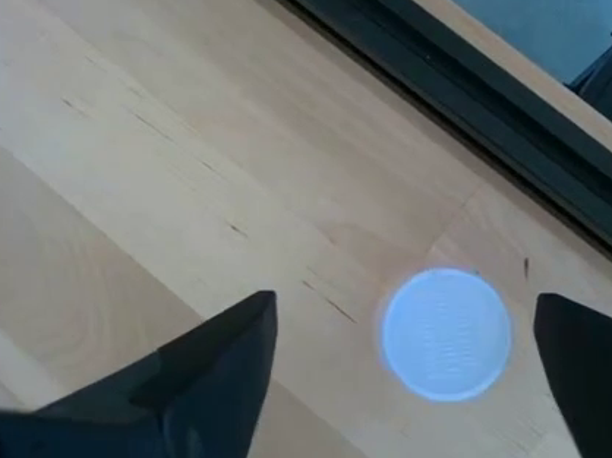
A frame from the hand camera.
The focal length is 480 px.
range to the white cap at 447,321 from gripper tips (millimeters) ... 15
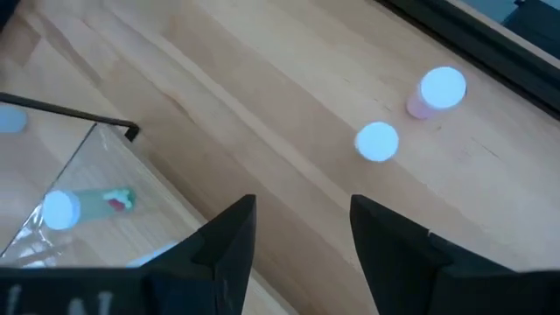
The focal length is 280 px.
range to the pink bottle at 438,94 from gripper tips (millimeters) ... 130
